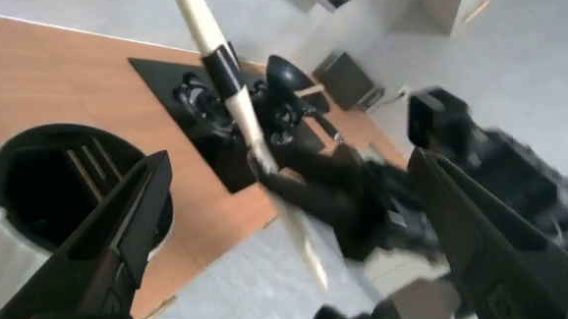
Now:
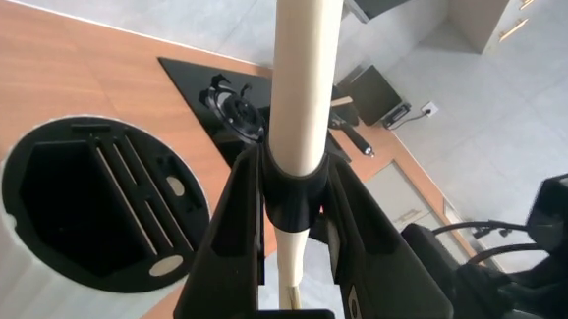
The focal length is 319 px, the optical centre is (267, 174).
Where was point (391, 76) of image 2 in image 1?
[365, 61]
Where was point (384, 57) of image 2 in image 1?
[356, 43]
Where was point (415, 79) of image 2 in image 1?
[388, 63]
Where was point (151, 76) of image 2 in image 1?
[123, 77]
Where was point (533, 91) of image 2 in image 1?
[499, 70]
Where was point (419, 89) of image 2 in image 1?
[392, 73]
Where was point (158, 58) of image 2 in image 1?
[129, 59]
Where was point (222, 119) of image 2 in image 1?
[195, 114]
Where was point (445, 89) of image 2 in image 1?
[417, 72]
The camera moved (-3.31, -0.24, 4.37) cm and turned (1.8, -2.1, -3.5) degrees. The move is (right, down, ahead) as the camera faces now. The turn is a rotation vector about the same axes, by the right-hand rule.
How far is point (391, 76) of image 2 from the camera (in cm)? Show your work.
Same point in image 1: (365, 61)
Lens distortion: small
With the camera's turn undone = (365, 61) rotated by (-1.8, 2.1, 3.5) degrees = (383, 77)
Disparity in x = 383 - 391 = -8 px, too small to triangulate
Depth by eye ≈ 206.3 cm
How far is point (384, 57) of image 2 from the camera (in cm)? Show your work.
Same point in image 1: (356, 43)
Lens distortion: small
With the camera's turn undone = (356, 43) rotated by (-1.8, 2.1, 3.5) degrees = (375, 59)
Disparity in x = 375 - 384 = -9 px, too small to triangulate
Depth by eye ≈ 185.4 cm
